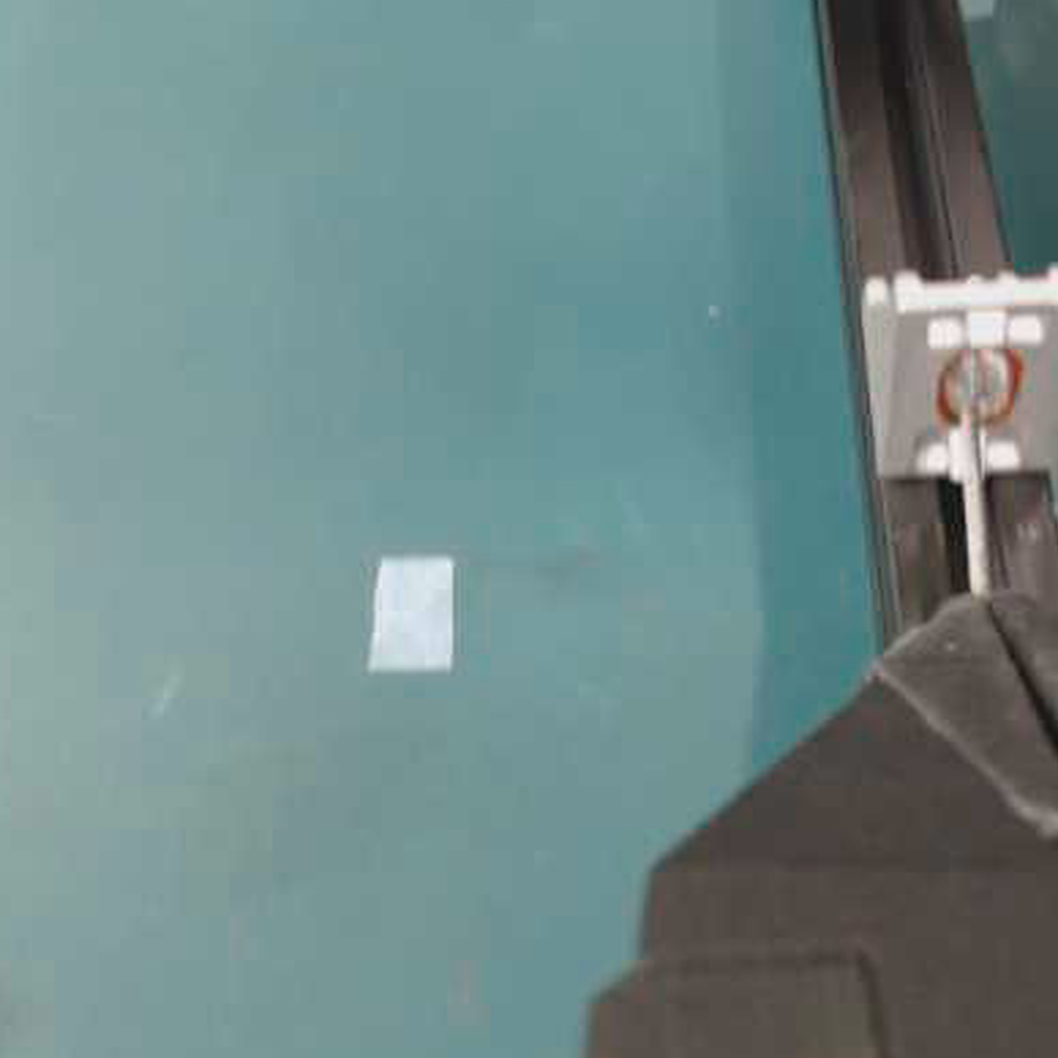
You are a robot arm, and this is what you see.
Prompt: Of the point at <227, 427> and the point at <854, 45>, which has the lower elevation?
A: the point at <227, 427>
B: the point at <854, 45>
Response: A: the point at <227, 427>

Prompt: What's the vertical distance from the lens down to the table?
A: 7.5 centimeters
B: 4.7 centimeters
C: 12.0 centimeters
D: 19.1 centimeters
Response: D: 19.1 centimeters

